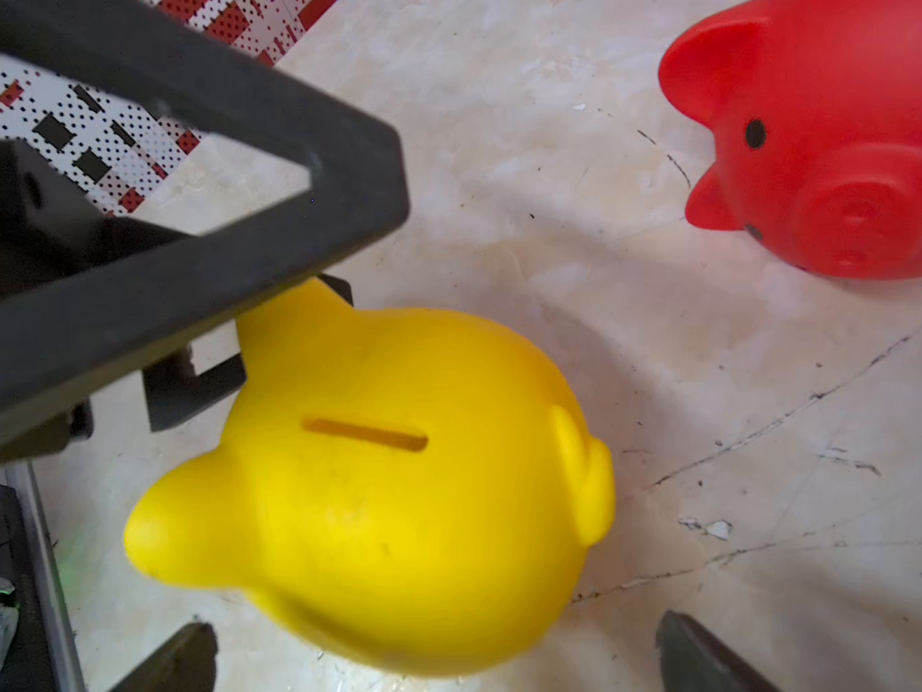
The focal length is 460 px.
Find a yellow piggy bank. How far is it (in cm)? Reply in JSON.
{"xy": [397, 501], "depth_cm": 8.7}
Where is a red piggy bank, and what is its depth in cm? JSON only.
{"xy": [890, 116], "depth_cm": 11.2}
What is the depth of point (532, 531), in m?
0.091
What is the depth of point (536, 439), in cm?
9.5
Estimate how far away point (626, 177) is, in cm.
22.6
